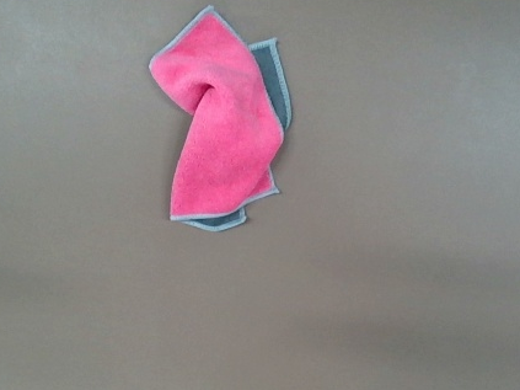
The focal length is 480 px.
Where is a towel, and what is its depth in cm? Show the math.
Position in the image: (226, 81)
Edges: (209, 6), (239, 223)
Size in the image = sqrt((239 - 209)^2 + (223 - 6)^2) = 219 px
Physical size ≈ 23.3 cm
Depth = focal length * physical size / size in the image = 480 * 23.3 / 219 = 51.1 cm
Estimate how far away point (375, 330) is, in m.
0.588
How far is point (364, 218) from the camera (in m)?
0.553
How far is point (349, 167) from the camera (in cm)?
53.9
